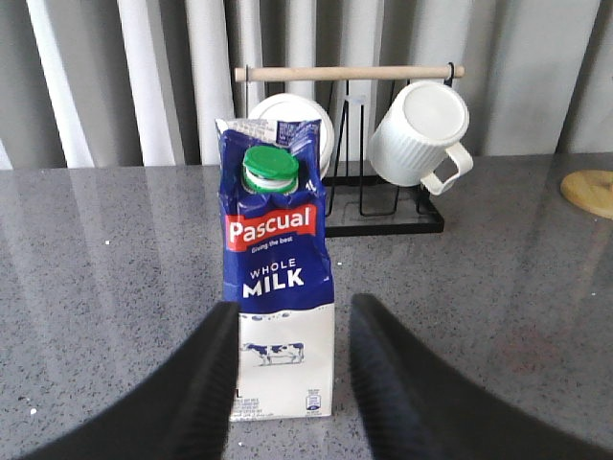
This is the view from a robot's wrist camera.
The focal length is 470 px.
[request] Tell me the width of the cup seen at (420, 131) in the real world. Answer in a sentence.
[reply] For the cup seen at (420, 131), the width is 9.7 centimetres.
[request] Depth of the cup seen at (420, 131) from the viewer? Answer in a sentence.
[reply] From the lens, the cup seen at (420, 131) is about 44.9 centimetres away.
